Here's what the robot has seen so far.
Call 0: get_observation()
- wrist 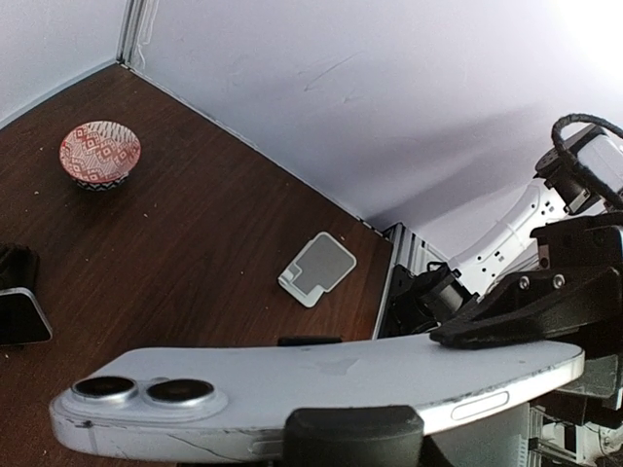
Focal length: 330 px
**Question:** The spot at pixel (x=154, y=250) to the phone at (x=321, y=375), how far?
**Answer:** 387 mm

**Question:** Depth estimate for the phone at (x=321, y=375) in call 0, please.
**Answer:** 80 mm

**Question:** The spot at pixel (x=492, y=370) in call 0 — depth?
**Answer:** 74 mm

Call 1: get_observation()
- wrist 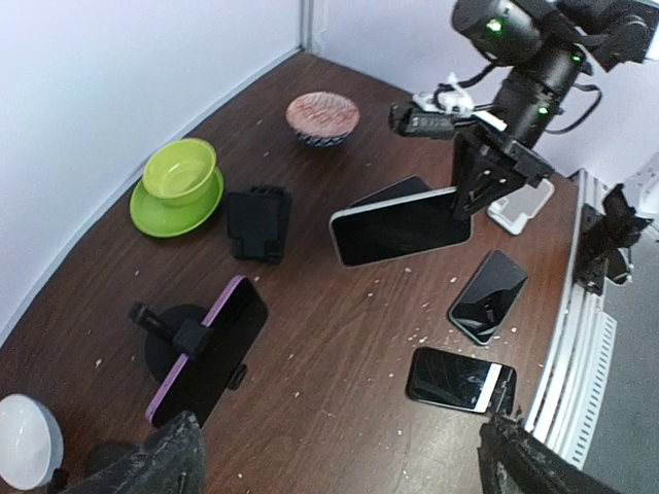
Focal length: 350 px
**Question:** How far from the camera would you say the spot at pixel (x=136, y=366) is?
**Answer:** 379 mm

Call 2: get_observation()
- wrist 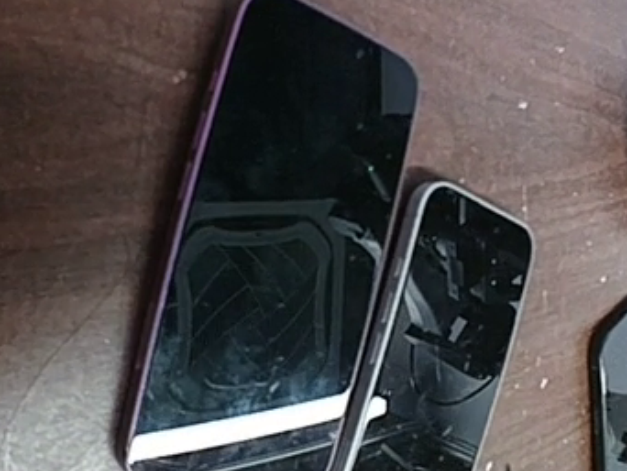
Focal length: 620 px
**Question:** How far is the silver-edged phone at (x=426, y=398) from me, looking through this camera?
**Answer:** 215 mm

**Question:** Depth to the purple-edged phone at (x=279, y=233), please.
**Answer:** 173 mm

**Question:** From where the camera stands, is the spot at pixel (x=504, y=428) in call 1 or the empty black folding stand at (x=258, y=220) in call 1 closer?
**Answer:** the spot at pixel (x=504, y=428) in call 1

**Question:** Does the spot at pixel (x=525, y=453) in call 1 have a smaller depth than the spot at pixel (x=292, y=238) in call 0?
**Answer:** yes

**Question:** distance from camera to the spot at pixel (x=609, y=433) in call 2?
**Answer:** 314 mm

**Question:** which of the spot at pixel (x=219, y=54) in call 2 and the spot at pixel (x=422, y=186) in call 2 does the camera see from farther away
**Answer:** the spot at pixel (x=422, y=186) in call 2

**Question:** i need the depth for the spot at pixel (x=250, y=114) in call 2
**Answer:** 164 mm

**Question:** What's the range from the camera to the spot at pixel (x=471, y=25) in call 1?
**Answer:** 204 mm

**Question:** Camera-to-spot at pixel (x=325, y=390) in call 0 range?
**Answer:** 70 mm

